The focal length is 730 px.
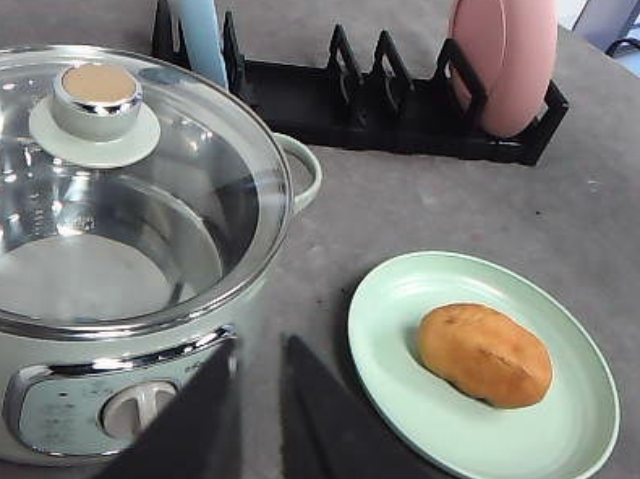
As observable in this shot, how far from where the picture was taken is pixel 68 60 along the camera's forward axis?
0.488m

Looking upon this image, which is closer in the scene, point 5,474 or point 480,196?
point 5,474

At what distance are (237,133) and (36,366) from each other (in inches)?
8.47

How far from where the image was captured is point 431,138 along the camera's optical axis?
758 millimetres

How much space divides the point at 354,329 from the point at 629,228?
0.368 m

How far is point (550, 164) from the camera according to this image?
0.821 m

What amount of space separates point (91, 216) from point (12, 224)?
54 mm

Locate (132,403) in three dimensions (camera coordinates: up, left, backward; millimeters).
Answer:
(-81, 93, -367)

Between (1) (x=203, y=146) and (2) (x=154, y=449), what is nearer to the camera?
(2) (x=154, y=449)

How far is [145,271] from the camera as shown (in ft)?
1.689

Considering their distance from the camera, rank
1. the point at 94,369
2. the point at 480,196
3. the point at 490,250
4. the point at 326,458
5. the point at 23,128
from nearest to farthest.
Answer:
1. the point at 326,458
2. the point at 94,369
3. the point at 23,128
4. the point at 490,250
5. the point at 480,196

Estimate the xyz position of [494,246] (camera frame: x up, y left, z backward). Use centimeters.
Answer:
(-0.6, -16.1, -69.7)

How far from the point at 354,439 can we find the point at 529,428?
19.66 inches

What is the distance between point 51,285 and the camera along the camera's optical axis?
48.1 cm

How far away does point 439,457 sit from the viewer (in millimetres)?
509

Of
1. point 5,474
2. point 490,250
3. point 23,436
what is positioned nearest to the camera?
point 23,436

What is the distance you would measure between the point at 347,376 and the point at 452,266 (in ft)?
0.488

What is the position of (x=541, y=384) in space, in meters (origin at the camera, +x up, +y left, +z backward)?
(-0.099, -0.152, -0.528)

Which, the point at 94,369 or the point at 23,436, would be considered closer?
the point at 94,369

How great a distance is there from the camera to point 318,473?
85 millimetres

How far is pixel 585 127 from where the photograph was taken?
0.901m

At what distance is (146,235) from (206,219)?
0.045m

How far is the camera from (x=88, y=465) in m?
0.439
